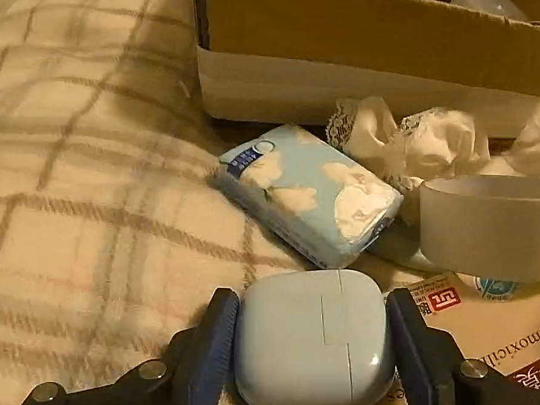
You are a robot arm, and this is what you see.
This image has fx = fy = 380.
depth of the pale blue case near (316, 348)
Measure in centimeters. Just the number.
9.5

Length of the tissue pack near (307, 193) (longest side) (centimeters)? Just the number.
7.2

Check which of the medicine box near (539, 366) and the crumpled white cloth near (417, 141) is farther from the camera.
crumpled white cloth

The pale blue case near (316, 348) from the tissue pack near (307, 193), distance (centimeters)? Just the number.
7.1

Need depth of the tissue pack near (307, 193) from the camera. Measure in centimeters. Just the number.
15.1

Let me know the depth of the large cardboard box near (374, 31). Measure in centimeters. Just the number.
15.9

